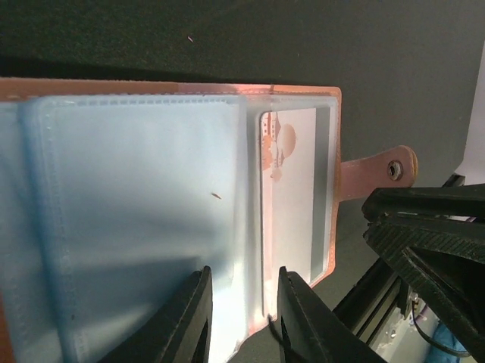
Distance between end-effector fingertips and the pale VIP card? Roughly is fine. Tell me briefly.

The straight-line distance between the gripper tips and the pale VIP card is 2 inches.

